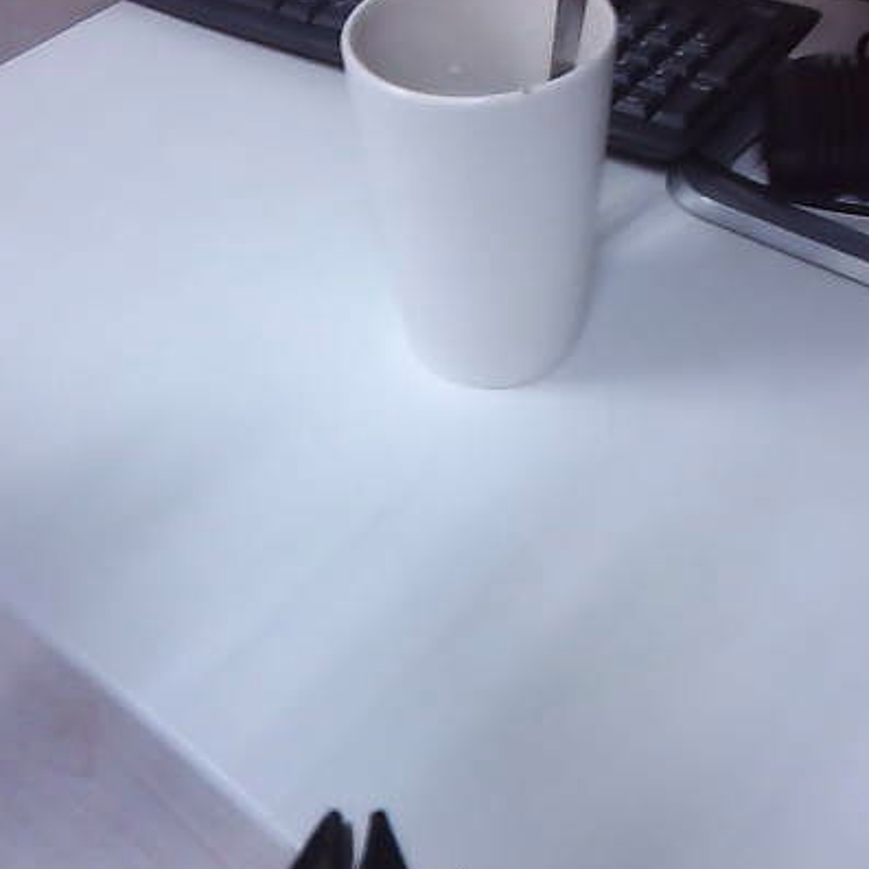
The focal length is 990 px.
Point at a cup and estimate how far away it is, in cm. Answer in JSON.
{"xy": [484, 147], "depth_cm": 29.0}
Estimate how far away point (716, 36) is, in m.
0.470
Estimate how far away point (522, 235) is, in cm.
31.7
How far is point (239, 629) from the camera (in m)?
0.311
